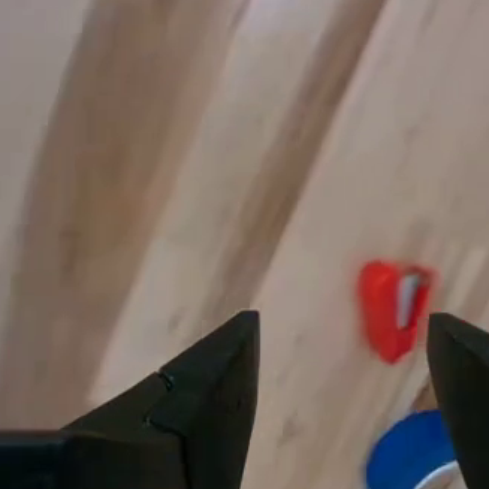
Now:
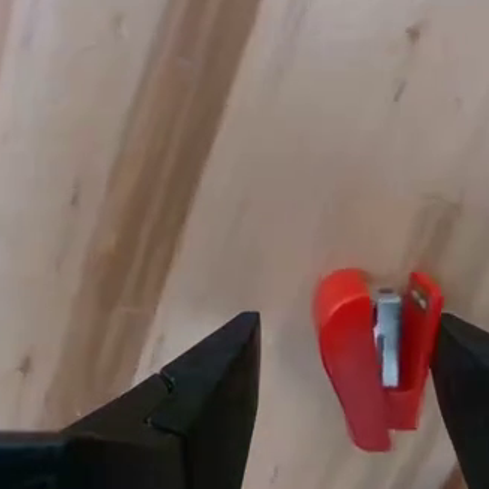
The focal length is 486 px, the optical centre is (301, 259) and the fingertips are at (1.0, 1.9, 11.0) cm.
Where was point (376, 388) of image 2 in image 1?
[392, 329]
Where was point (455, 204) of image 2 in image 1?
[428, 224]
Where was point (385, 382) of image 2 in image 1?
[397, 326]
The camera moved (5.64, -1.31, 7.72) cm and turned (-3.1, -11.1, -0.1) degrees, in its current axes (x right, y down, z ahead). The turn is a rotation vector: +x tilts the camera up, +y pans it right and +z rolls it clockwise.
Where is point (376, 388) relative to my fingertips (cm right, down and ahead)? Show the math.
Same point in image 1: (392, 329)
Lens distortion: small
With the camera's turn undone = (392, 329) rotated by (3.1, 11.1, 0.1) degrees = (493, 306)
Parallax in x = 493 - 376 = 117 px
Pixels from centre = 493 - 301 = 192 px
Depth = (focal length * move right - pixels from centre * move ahead) / parallax = (486 * 5.64 - 192 * 7.72) / 117 = (2741.04 - 1482.24) / 117 = 1258.8 / 117 = 10.8 cm
Right of the camera = (x - centre x) * depth / focal length = (376 - 301) * 10.8 / 486 = 1.7 cm
Down from the camera = (y - centre y) * depth / focal length = (388 - 259) * 10.8 / 486 = 2.9 cm
Offset = (right, down, depth) - fingertips = (1.7, 2.9, 10.8) - (1.0, 1.9, 11.0) = (0.7, 1.0, -0.2) cm
Is that point where the fingertips would close? yes
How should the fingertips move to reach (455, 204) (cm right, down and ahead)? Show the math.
Same point in image 1: (428, 224)
Lens distortion: small
With the camera's turn undone = (428, 224) rotated by (3.1, 11.1, 0.1) degrees = (537, 194)
Parallax in x = 537 - 455 = 82 px
Pixels from centre = 537 - 301 = 236 px
Depth = (focal length * move right - pixels from centre * move ahead) / parallax = (486 * 5.64 - 236 * 7.72) / 82 = (2741.04 - 1821.92) / 82 = 919.12 / 82 = 11.2 cm
Right of the camera = (x - centre x) * depth / focal length = (455 - 301) * 11.2 / 486 = 3.5 cm
Down from the camera = (y - centre y) * depth / focal length = (204 - 259) * 11.2 / 486 = -1.3 cm
Offset = (right, down, depth) - fingertips = (3.5, -1.3, 11.2) - (1.0, 1.9, 11.0) = (2.5, -3.2, 0.2) cm
Is that point where the fingertips would close? no
